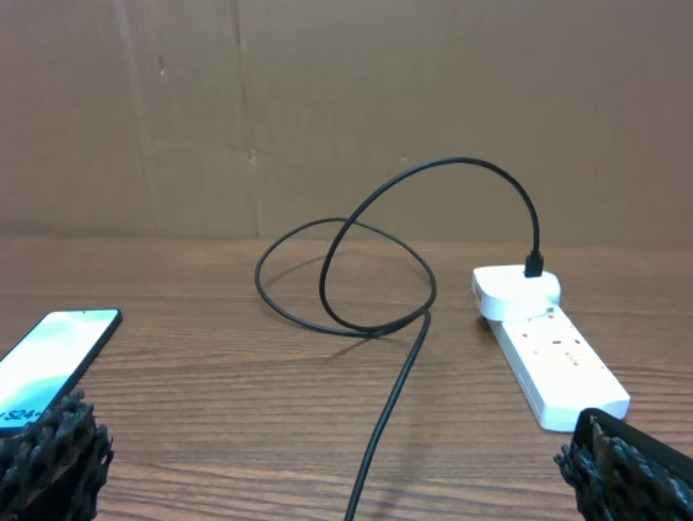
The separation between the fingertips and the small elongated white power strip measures 0.297 m.
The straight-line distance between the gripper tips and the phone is 0.392 m.
